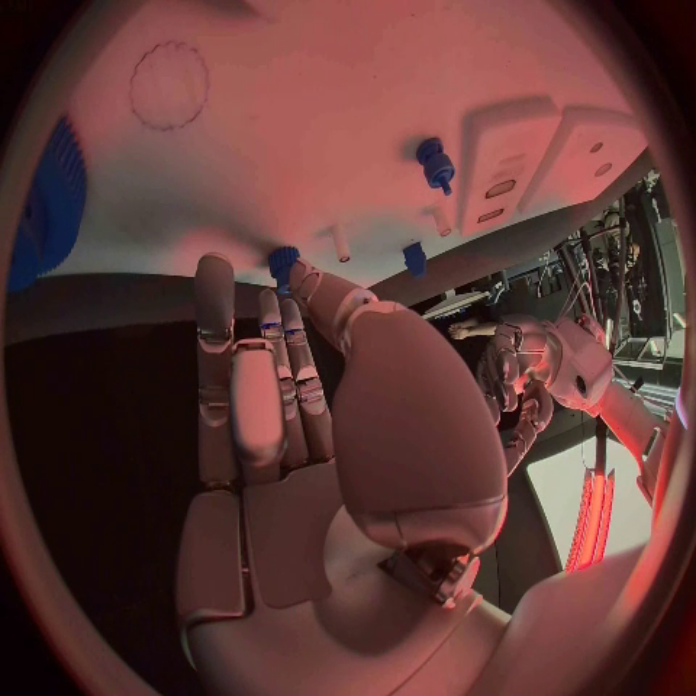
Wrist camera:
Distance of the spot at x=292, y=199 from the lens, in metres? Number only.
0.080

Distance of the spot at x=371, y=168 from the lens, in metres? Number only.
0.076

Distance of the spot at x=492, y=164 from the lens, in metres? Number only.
0.068

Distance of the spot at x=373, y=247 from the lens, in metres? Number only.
0.153

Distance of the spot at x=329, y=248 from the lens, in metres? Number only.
0.136

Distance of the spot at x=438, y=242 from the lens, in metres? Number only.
0.178

